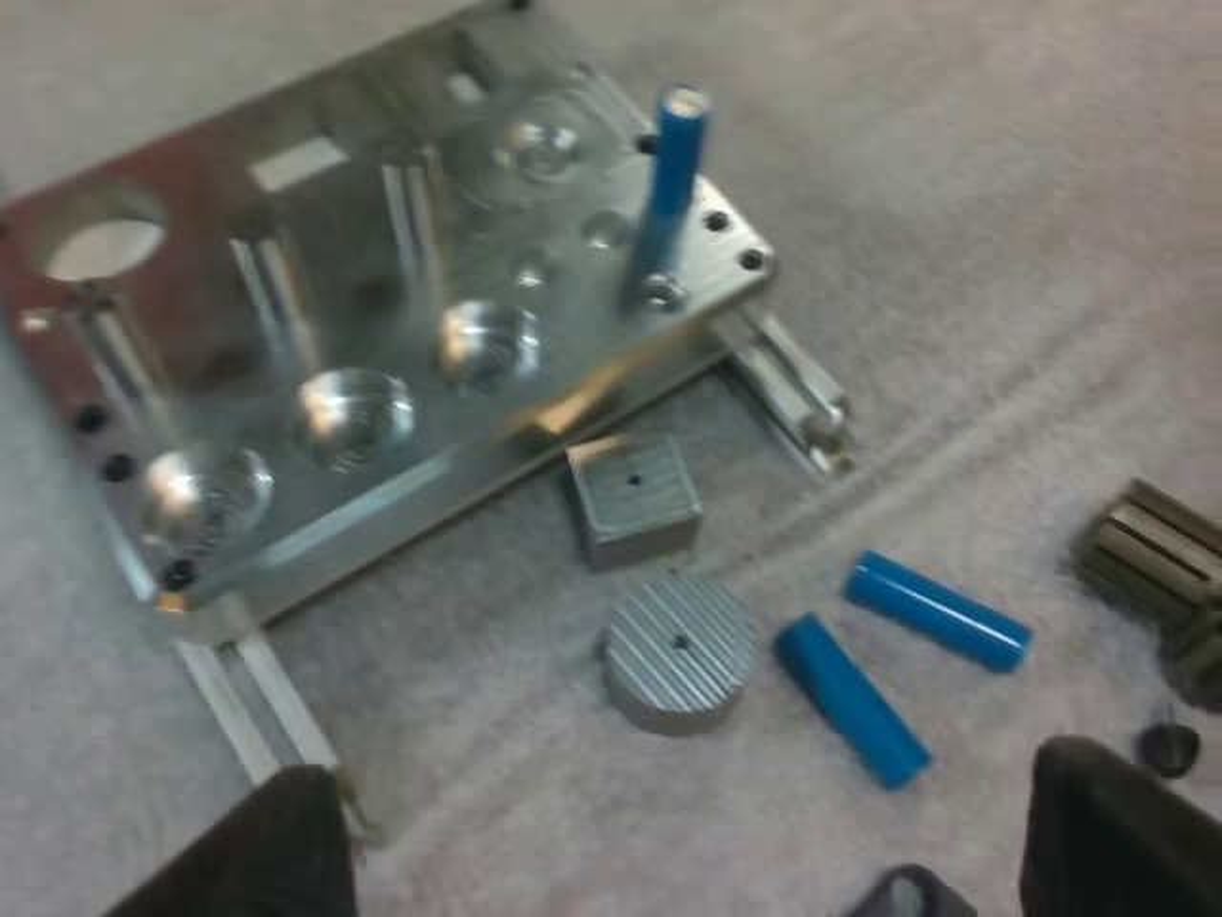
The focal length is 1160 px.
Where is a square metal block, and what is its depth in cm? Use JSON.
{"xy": [638, 505], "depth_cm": 40.9}
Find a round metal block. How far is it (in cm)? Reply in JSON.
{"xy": [680, 635], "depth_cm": 38.7}
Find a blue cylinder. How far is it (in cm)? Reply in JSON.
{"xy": [965, 625], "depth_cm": 40.8}
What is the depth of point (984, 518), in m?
0.444
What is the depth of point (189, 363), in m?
0.396
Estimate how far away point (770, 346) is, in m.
0.454
